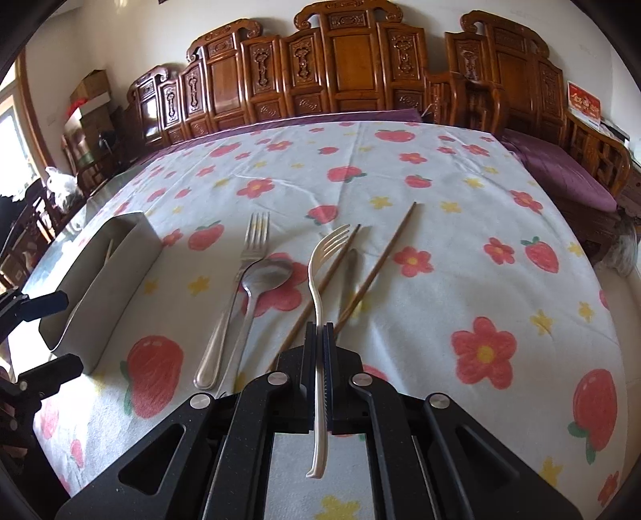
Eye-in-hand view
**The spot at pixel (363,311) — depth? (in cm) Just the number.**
17.7

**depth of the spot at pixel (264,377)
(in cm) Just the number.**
7.9

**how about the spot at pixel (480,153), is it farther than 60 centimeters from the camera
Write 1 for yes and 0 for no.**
0

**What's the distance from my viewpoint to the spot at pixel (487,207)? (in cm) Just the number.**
23.7

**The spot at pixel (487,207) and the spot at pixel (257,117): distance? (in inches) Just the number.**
49.7

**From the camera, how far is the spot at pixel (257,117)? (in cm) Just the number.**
111.1

